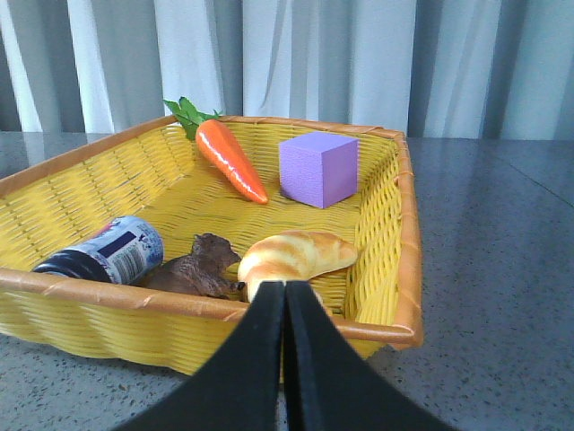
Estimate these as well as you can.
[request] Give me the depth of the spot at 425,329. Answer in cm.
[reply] Around 29.7 cm.
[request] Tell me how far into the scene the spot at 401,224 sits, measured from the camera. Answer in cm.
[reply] 29.0 cm, roughly.
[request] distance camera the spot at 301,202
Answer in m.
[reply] The depth is 0.465 m.
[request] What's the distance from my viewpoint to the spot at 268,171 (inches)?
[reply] I'd estimate 21.4 in.
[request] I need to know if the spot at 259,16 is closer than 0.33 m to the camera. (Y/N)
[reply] N.
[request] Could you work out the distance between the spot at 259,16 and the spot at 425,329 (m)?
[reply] The distance is about 0.539 m.
